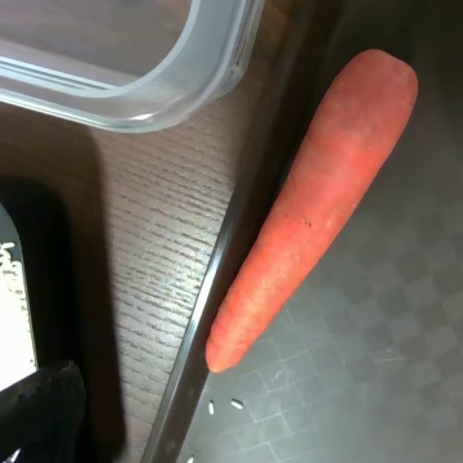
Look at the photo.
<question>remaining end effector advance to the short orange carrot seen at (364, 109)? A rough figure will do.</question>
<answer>0.07 m</answer>
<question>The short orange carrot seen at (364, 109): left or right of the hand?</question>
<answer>Right</answer>
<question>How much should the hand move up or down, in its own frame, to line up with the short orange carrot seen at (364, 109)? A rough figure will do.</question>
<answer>0.05 m up</answer>
